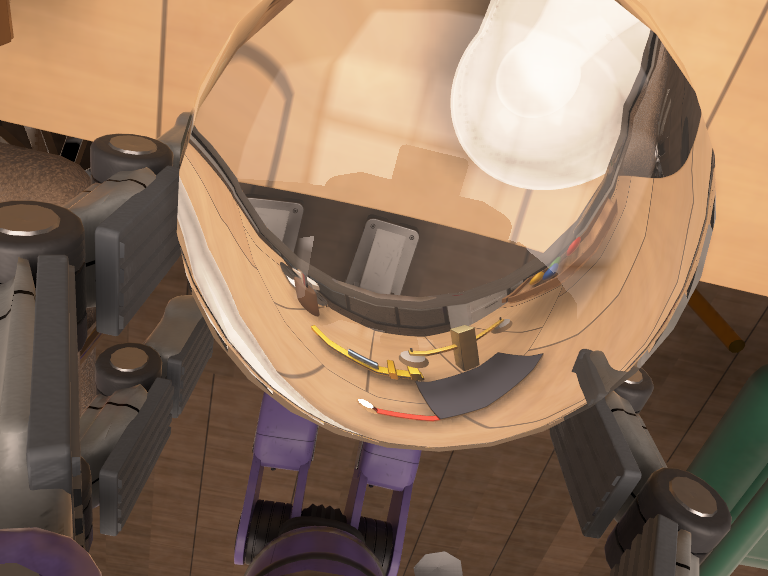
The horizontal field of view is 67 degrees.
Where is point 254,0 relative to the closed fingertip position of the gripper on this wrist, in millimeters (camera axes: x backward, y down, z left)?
(-384, -273, 119)

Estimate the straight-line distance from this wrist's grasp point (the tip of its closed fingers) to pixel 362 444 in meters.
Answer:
0.915

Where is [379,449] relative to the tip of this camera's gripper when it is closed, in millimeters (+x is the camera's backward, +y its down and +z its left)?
(-843, 270, 7)

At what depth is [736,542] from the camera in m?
1.068

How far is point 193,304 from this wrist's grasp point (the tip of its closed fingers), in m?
0.053

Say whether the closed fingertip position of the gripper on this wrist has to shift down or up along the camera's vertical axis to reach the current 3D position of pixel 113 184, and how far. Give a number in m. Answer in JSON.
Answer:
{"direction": "up", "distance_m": 0.025}

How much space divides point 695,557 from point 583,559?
2.384 meters

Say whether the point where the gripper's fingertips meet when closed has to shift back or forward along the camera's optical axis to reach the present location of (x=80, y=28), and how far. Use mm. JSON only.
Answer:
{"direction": "forward", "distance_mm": 398}

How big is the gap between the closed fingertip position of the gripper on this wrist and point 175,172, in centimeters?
6.5

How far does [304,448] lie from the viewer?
38.67 inches

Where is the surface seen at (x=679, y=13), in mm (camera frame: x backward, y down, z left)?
(-537, -253, -273)

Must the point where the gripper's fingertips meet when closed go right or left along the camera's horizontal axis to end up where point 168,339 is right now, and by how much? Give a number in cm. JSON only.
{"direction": "left", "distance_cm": 5.4}

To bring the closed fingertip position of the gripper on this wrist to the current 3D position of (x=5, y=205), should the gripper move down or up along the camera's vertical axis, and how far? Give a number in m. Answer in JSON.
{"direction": "up", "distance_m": 0.019}

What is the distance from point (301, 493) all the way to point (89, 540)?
2.947ft

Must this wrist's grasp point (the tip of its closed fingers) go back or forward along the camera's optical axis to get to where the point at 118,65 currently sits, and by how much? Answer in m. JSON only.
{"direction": "forward", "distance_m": 0.413}

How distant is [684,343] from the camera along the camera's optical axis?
170.0 cm

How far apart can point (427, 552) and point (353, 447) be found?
583 millimetres

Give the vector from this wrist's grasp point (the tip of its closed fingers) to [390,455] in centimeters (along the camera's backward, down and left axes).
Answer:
(-84.4, 28.1, -1.2)

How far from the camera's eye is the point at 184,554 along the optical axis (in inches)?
86.49

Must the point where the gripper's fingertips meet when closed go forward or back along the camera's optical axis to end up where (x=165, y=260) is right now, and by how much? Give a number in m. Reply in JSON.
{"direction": "back", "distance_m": 0.042}
